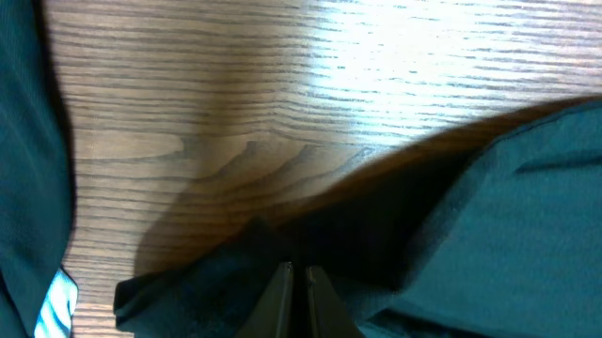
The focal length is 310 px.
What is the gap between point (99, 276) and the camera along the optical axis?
0.647ft

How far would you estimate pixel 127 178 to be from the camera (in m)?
0.172

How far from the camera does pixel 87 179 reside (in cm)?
17.3

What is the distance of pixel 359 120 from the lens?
15.8cm

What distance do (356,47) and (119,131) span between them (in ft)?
0.427

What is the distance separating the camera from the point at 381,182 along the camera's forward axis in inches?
6.71

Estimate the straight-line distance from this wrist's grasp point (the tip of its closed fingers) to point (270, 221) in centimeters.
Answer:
8.7

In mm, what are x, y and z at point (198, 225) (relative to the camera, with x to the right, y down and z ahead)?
(-61, 33, 182)

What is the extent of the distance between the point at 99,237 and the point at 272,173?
0.117 meters

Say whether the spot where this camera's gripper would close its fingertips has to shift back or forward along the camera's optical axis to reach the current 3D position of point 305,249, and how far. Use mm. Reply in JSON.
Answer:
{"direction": "forward", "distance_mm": 85}

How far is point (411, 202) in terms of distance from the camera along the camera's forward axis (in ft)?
0.551

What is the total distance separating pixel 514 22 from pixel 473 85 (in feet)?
0.104

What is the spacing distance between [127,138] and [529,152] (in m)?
0.209

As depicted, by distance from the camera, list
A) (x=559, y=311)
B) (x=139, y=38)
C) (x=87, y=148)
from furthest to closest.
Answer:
(x=559, y=311), (x=87, y=148), (x=139, y=38)

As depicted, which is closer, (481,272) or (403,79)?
(403,79)

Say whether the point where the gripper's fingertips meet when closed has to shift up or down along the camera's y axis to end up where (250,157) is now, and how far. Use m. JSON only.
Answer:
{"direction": "up", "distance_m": 0.041}

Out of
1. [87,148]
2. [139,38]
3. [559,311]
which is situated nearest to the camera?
[139,38]

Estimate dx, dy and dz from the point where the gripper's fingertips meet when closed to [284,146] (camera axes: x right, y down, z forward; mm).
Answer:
(-8, -46, 69)

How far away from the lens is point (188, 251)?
18.9 centimetres

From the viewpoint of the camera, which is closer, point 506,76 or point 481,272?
point 506,76

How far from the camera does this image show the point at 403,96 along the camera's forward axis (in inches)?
6.04

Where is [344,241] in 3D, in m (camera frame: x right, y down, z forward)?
(0.025, 0.042, 0.178)

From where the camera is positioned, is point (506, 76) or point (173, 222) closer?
point (506, 76)

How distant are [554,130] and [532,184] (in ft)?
0.096

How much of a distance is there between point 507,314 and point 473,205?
0.082 meters

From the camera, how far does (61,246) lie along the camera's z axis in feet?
0.579

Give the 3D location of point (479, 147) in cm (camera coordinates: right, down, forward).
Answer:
(9.5, -1.2, 16.2)
